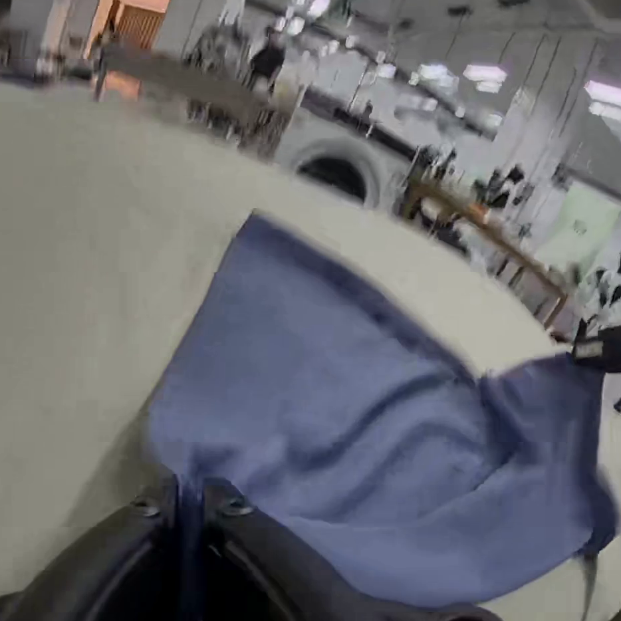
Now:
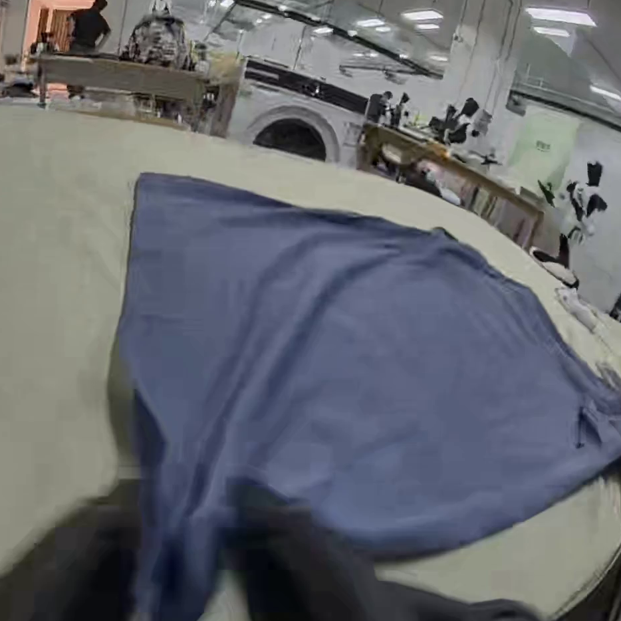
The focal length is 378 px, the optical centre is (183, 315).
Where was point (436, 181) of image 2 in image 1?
[468, 244]
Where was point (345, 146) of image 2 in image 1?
[386, 194]
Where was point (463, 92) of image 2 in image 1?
[511, 157]
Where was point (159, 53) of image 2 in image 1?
[221, 66]
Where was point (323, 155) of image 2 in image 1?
[362, 199]
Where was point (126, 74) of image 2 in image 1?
[186, 80]
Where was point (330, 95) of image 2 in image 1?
[380, 138]
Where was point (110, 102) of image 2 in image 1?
[164, 104]
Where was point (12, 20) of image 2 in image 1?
[84, 4]
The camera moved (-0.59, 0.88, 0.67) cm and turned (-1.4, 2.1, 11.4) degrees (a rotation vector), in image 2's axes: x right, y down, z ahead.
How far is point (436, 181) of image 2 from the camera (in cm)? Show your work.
Match in image 1: (468, 244)
Lens distortion: too large to triangulate
Estimated depth ≈ 378.1 cm
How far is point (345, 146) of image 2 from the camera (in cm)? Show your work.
Match in image 1: (386, 194)
Lens distortion: too large to triangulate
Estimated depth ≈ 151.7 cm
